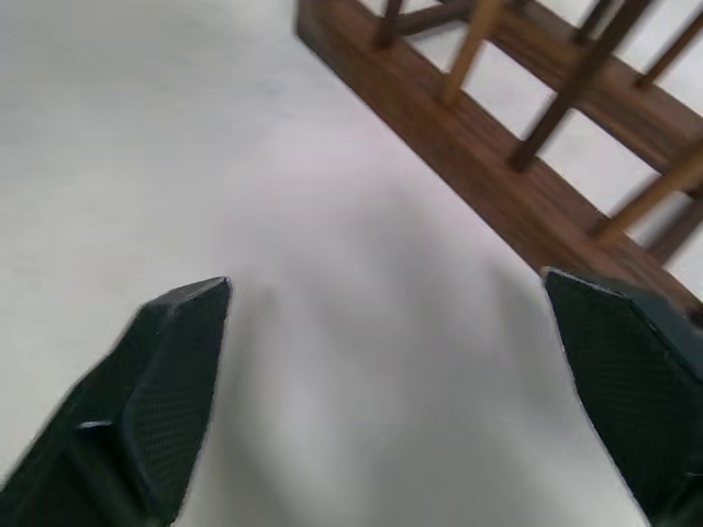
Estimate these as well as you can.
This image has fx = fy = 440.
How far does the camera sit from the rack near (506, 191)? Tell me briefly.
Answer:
Approximately 14.5 cm.
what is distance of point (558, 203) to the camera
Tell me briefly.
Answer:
Close to 14.4 cm.
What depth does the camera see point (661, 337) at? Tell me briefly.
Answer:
Its depth is about 6.5 cm.
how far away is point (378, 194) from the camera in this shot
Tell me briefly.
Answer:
Somewhere near 15.5 cm.
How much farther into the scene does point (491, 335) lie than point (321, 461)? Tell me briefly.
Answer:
About 2.4 cm further away.
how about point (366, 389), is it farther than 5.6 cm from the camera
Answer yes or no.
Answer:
Yes
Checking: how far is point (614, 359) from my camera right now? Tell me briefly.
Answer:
Approximately 7.4 cm.
